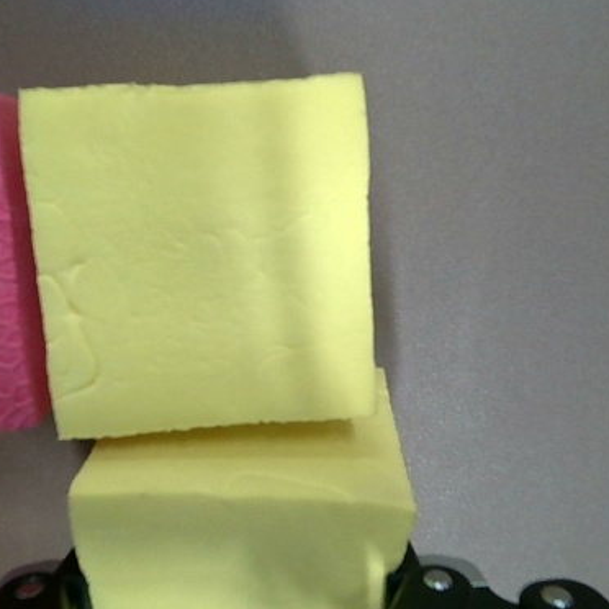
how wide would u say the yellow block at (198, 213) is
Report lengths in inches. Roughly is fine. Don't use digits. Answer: Two inches.
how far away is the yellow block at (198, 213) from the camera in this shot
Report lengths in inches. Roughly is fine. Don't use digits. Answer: Four inches.
